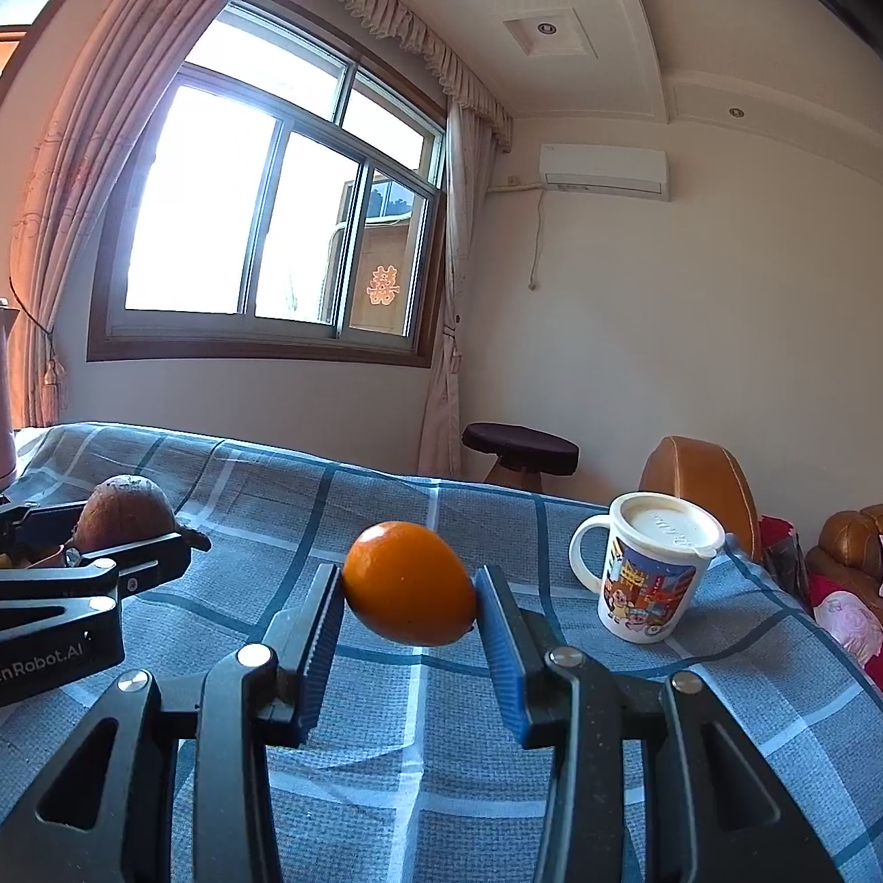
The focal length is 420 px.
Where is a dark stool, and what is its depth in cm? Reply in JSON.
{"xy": [528, 452], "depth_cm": 193.5}
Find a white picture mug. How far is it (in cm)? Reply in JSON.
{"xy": [663, 541], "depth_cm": 25.7}
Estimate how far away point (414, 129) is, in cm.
190.9
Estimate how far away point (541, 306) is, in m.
2.29
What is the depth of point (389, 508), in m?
0.39
